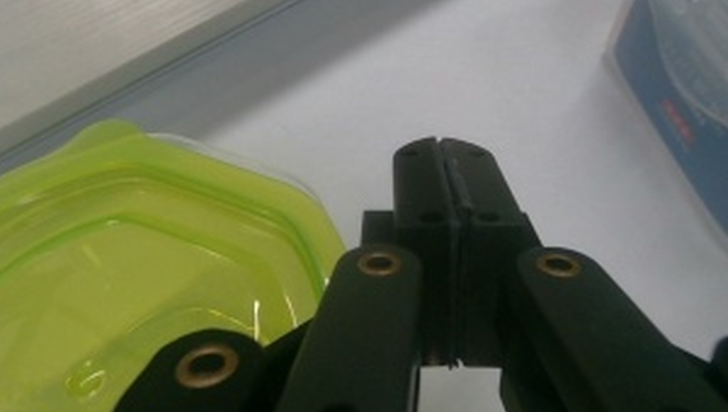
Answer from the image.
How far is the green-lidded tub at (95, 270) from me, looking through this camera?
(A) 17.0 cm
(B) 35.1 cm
A
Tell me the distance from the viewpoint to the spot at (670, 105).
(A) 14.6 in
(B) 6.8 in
B
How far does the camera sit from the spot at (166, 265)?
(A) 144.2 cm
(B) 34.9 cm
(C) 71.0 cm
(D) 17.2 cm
D
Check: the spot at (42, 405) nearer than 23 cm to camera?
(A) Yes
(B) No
A
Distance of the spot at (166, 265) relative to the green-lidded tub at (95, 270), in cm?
2.1 cm
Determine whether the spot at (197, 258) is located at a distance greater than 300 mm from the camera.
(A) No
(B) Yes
A
